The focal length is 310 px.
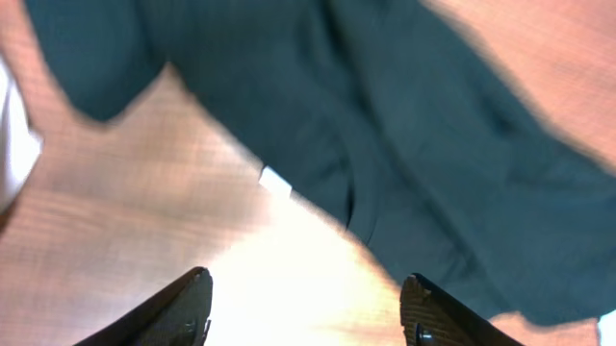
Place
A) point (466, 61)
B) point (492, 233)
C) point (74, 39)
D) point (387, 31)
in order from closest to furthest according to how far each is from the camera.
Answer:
1. point (74, 39)
2. point (387, 31)
3. point (466, 61)
4. point (492, 233)

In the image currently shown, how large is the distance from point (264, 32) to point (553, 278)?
379 mm

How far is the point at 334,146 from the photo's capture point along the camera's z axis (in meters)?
0.25

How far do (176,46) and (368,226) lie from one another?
0.650 feet

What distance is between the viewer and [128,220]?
0.715 ft

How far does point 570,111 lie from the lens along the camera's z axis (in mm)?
300

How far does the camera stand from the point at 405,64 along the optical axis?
9.87 inches

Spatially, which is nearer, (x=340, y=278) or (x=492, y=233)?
(x=340, y=278)

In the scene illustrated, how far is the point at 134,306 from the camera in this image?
228 mm

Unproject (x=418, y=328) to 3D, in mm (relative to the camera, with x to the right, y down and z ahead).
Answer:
(29, 42, 84)

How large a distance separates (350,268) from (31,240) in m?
0.23

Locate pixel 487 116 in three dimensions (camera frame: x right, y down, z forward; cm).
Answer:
(15.9, -5.1, 27.7)

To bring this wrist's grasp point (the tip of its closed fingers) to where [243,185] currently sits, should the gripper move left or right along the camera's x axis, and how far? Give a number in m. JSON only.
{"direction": "left", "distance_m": 0.048}

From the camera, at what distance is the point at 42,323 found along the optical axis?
0.705ft

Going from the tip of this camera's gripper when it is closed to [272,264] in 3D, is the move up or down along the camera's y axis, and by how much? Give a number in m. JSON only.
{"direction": "down", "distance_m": 0.039}

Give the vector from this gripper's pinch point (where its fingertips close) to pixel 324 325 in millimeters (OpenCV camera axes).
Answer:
(15, 98, 175)

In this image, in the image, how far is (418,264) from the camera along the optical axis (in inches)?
11.16

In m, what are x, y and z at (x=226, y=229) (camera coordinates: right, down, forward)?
(-0.062, 0.042, 0.236)

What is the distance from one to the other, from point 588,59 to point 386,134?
22.2 centimetres

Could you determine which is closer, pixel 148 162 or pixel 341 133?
pixel 148 162

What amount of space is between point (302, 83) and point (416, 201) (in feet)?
0.46

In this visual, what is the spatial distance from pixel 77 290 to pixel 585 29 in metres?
0.48

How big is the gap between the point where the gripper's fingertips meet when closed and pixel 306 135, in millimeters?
157

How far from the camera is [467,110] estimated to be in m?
0.27

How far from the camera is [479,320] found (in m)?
0.06

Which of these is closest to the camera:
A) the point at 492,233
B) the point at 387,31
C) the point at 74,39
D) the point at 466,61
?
the point at 74,39

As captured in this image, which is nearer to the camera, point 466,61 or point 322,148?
point 322,148
